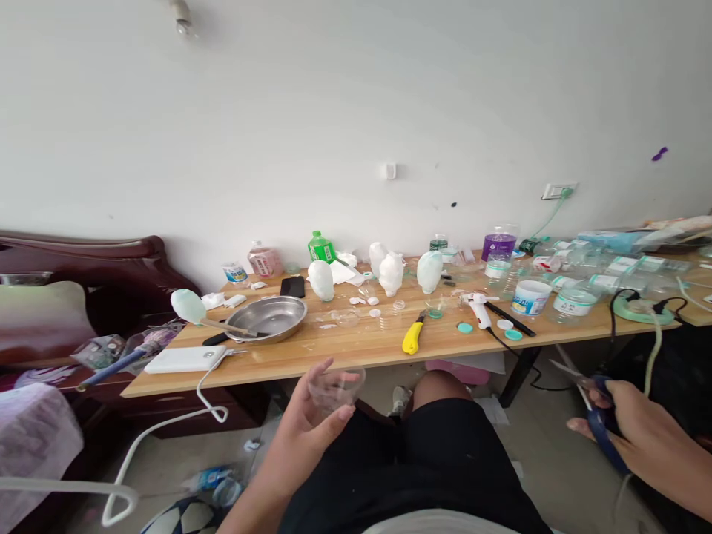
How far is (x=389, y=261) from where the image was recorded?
0.632 metres

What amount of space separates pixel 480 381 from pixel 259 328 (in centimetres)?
95.3

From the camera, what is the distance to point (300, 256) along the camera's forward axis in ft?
3.200

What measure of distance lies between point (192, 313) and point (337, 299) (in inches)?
15.13

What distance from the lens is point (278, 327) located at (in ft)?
2.093

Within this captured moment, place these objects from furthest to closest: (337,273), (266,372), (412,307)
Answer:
(337,273), (412,307), (266,372)

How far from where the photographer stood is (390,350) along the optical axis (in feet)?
1.642

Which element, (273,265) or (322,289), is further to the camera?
(273,265)

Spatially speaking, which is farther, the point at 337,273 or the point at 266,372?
the point at 337,273

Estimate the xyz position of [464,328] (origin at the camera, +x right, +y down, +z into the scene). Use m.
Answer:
(0.254, 0.191, 0.545)

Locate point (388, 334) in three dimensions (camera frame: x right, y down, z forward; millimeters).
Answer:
(78, 211, 556)

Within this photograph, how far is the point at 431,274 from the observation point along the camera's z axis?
64.4 centimetres

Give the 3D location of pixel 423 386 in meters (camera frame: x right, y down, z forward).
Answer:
(0.178, 0.419, 0.617)

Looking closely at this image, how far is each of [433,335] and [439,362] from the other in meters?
0.542

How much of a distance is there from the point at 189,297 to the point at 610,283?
1081 millimetres

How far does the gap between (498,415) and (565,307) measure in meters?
0.818

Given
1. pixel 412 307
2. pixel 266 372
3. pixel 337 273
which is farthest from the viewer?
pixel 337 273

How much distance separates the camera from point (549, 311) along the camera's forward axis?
561mm

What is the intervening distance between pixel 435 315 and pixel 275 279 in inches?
23.68

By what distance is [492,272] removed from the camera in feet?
2.176

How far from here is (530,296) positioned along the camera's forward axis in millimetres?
505

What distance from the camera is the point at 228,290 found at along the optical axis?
84.6 cm
